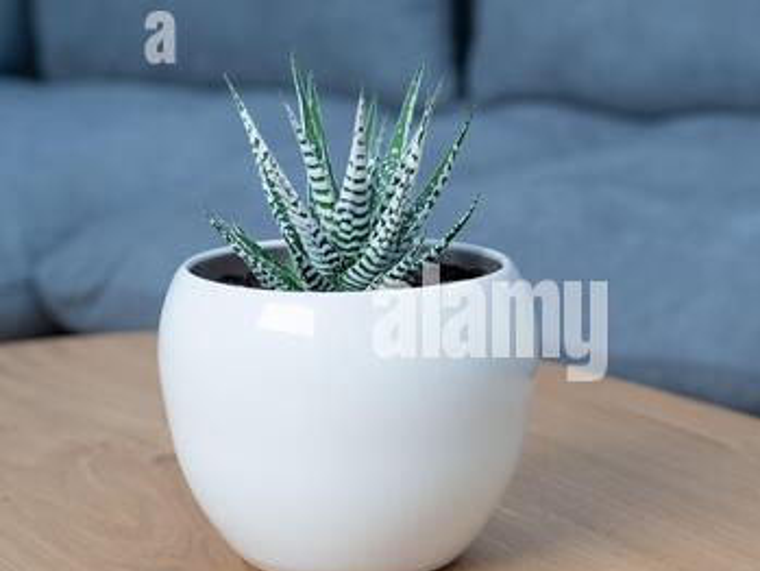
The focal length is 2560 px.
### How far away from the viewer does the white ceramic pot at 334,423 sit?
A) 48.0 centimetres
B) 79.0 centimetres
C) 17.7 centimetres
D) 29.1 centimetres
B

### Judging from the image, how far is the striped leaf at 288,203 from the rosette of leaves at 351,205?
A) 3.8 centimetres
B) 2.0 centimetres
B

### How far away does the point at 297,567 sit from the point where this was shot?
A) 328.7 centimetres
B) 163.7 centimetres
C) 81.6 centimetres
C

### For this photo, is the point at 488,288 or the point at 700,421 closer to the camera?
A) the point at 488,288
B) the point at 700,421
A

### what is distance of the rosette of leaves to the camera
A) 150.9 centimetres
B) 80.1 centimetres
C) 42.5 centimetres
B

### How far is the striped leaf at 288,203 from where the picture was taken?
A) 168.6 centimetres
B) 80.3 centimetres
B

